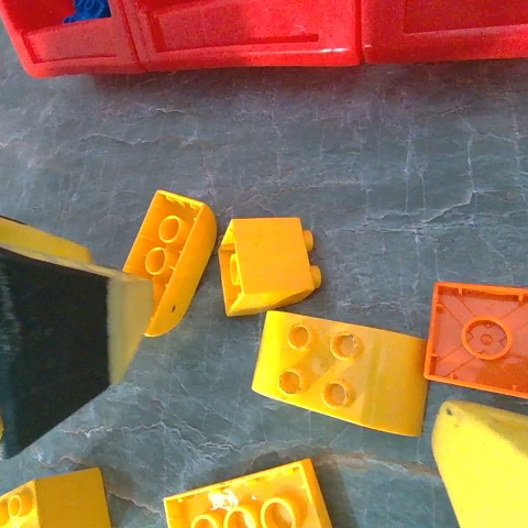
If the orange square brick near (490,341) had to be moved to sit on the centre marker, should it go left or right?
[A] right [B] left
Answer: B
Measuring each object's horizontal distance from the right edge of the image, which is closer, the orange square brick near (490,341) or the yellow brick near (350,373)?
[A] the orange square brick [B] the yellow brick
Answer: A
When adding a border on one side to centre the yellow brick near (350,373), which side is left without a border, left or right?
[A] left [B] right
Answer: A
